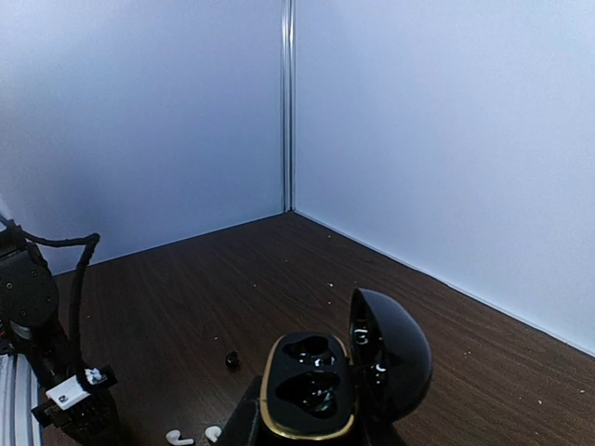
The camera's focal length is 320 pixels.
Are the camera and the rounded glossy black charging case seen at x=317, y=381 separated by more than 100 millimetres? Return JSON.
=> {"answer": false}
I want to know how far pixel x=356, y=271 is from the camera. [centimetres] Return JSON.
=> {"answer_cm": 62.8}
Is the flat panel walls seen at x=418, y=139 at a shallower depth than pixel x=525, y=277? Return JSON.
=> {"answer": false}
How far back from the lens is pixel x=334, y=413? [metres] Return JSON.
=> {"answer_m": 0.067}
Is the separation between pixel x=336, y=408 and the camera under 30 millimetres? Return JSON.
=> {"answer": false}
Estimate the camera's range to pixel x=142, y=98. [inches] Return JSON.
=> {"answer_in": 24.9}
